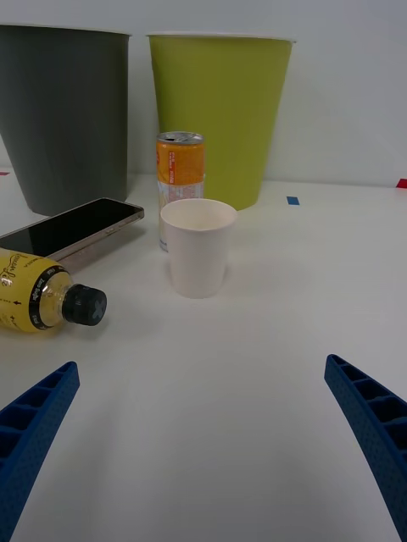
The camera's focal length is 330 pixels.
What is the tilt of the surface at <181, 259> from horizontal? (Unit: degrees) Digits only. 81
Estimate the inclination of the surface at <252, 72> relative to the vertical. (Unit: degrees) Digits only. 11
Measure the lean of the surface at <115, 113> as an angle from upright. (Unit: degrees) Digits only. 5
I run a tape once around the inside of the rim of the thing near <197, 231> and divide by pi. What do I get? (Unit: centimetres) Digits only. 6
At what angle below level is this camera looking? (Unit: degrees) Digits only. 33
